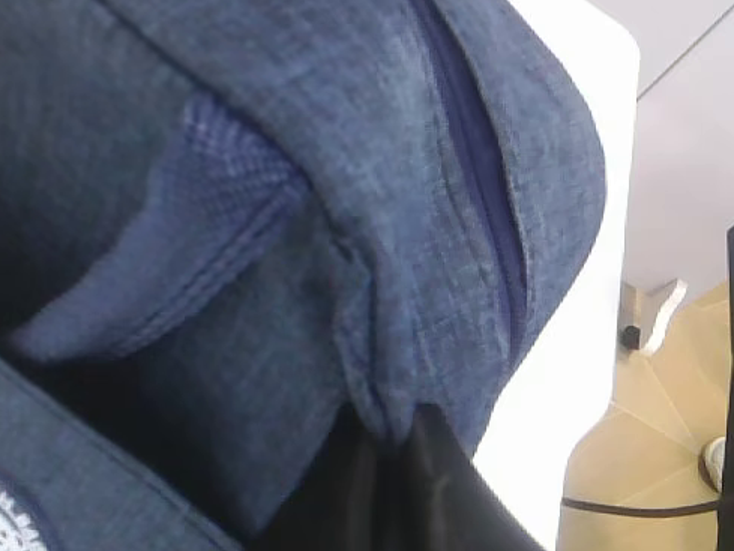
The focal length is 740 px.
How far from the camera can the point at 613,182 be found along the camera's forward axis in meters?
0.53

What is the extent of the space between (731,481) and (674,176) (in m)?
0.89

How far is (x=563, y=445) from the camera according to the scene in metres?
0.38

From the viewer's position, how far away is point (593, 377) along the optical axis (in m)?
0.42

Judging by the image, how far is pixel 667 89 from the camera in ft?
3.68

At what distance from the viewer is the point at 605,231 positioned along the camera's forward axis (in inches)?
19.47

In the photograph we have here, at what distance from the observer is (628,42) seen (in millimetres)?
644

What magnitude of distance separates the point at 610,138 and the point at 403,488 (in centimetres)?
50.9

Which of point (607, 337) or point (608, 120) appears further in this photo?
point (608, 120)

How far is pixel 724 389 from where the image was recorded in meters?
1.56

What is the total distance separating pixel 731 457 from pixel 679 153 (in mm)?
858

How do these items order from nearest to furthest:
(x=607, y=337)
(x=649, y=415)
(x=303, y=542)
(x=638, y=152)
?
(x=303, y=542), (x=607, y=337), (x=638, y=152), (x=649, y=415)

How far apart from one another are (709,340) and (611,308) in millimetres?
1315

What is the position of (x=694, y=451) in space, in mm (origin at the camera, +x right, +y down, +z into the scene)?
(631, 338, 1435)

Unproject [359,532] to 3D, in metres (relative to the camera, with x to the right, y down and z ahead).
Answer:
(-0.001, 0.028, 0.083)

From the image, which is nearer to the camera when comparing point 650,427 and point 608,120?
point 608,120

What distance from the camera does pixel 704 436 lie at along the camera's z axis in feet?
4.82
